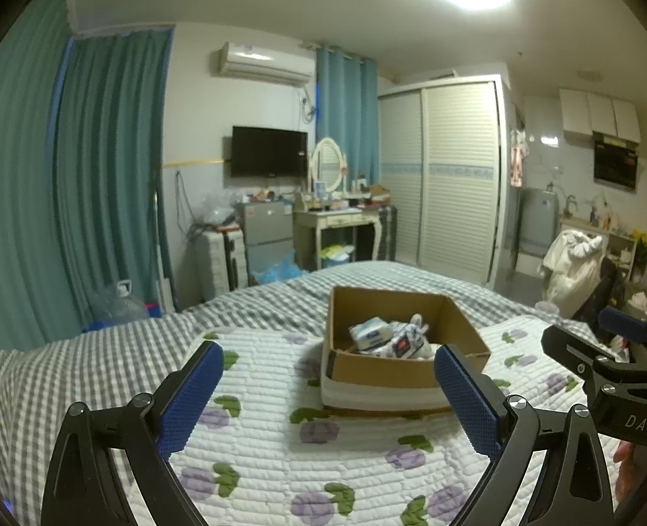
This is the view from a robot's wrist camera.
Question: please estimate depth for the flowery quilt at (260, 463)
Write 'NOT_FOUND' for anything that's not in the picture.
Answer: 0.23m.

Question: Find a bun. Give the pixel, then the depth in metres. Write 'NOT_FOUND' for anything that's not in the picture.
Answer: NOT_FOUND

